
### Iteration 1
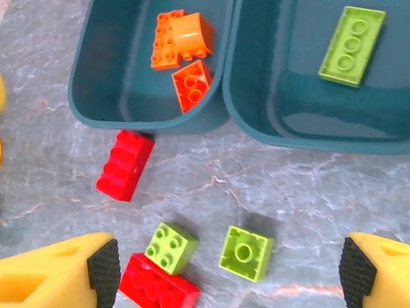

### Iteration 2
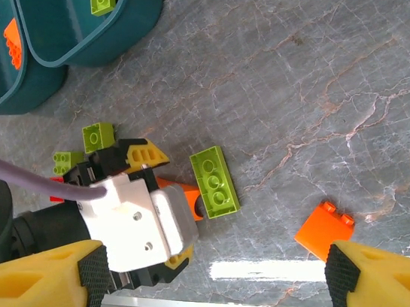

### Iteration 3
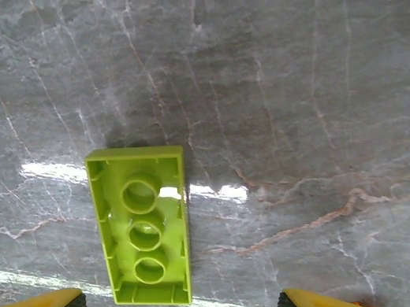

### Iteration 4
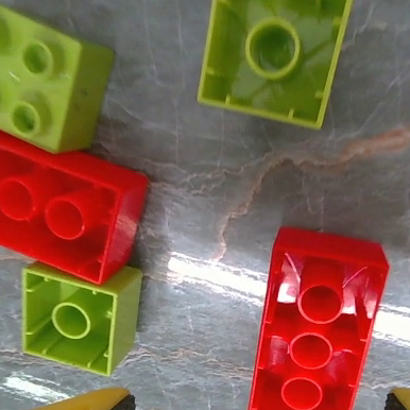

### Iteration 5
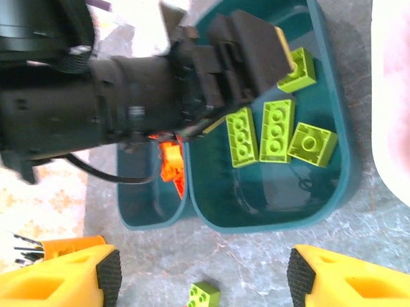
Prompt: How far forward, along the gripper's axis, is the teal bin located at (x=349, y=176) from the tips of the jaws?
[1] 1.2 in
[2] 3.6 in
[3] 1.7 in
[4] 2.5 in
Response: 2

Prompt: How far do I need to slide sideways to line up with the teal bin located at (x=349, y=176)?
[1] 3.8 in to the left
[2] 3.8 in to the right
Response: 2

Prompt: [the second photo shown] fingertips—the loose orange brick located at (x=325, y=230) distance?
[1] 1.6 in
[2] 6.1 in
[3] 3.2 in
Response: 2

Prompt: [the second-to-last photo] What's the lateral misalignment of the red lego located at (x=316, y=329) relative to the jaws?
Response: 0.7 in to the right.

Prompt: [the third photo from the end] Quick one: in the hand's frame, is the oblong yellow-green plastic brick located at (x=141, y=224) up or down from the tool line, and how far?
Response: 0.4 in up.

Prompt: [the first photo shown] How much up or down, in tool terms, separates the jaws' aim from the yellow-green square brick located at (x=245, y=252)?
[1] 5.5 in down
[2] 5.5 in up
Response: 1

